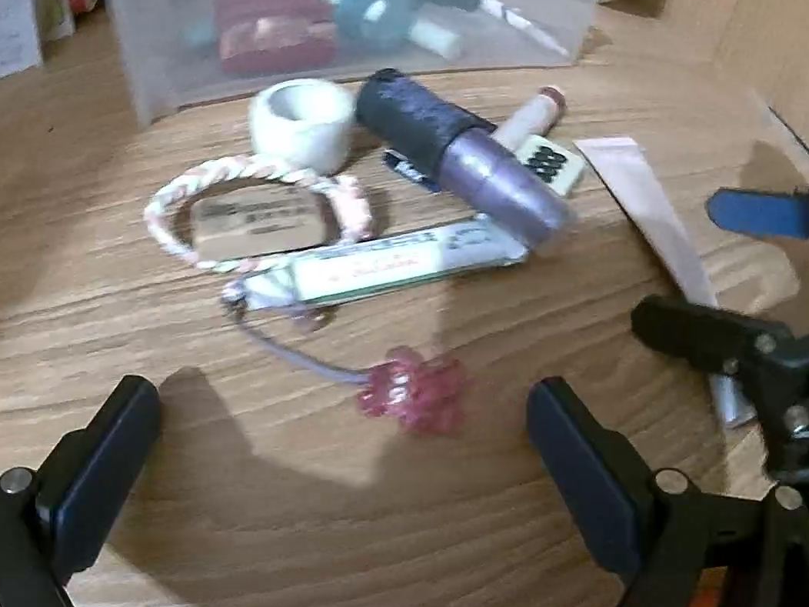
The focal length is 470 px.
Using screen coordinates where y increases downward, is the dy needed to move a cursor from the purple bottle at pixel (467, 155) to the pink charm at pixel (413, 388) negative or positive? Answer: positive
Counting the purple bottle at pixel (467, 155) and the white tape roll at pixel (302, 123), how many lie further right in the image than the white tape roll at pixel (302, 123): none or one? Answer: one
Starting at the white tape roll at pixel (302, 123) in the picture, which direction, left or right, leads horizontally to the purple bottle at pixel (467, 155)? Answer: right
